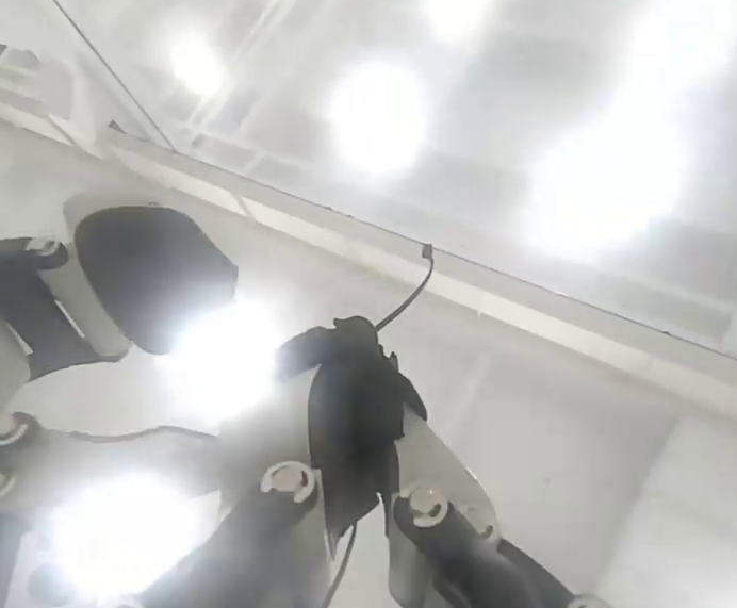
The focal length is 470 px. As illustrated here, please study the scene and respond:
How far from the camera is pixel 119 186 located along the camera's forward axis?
7.02 meters

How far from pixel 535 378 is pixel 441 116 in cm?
332.9

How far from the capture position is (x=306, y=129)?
659.9 centimetres

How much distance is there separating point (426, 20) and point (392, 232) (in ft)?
8.92

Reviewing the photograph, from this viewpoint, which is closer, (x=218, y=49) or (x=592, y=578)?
(x=592, y=578)

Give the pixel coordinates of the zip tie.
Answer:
(406,300)

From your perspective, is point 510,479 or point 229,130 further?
point 229,130

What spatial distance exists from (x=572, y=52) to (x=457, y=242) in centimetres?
248.6

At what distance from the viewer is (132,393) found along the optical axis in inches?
230.87

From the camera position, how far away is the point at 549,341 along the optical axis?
555.9 cm

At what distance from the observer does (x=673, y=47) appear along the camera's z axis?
571.2 cm

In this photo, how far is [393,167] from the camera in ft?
20.12

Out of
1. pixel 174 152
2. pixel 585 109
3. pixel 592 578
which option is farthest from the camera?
pixel 174 152

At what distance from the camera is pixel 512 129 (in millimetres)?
5894

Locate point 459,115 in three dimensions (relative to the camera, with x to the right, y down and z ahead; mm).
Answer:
(1078, -2141, 6100)

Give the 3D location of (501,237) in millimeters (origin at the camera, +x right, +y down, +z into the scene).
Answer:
(1501, -678, 5579)

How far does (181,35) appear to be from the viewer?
748.4 centimetres

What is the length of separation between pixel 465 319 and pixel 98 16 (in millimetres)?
6636
